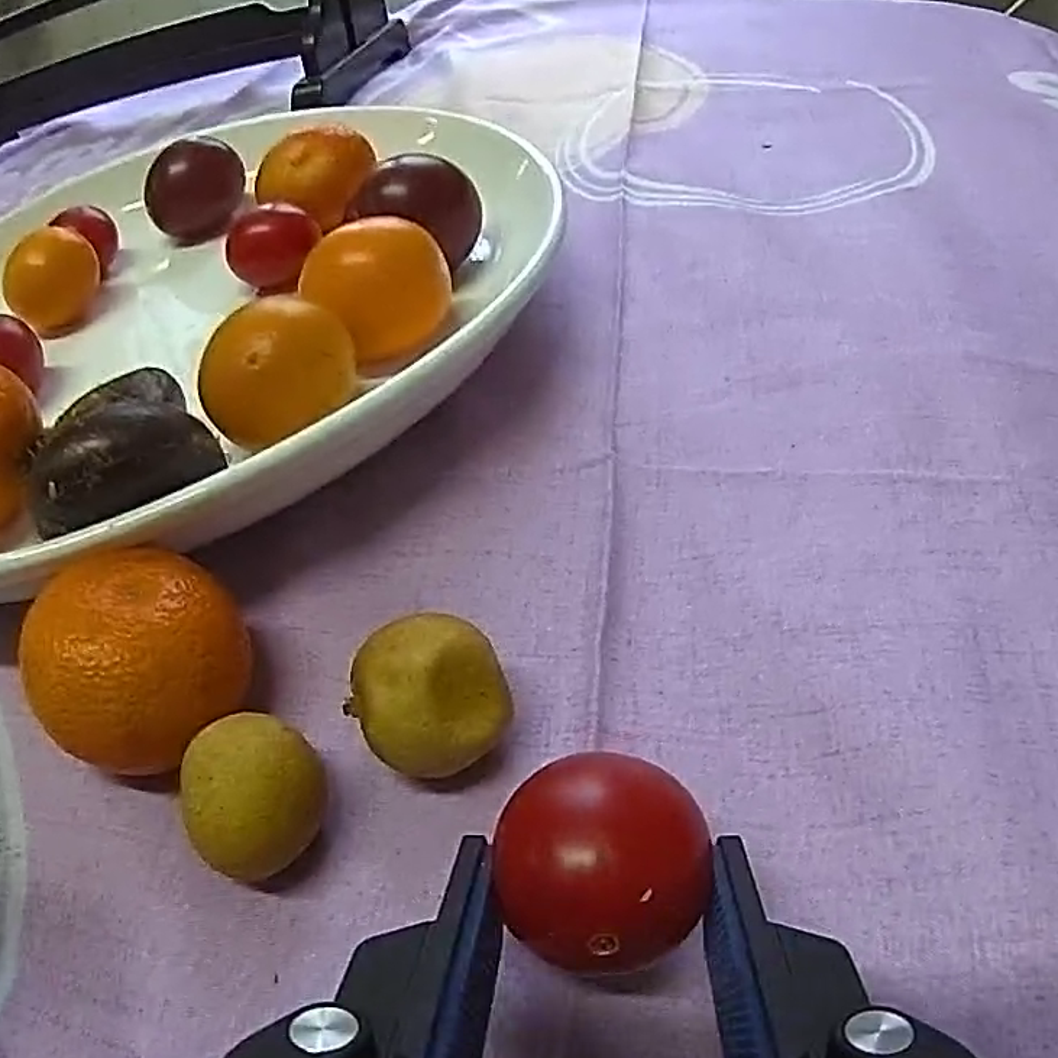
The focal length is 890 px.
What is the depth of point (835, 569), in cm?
16.9
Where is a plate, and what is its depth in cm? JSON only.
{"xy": [168, 295], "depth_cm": 26.3}
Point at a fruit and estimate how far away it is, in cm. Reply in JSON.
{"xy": [136, 649], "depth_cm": 13.4}
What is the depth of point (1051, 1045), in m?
0.108
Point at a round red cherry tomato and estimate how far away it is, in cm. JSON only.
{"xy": [602, 851], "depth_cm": 10.6}
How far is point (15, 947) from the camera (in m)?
0.130
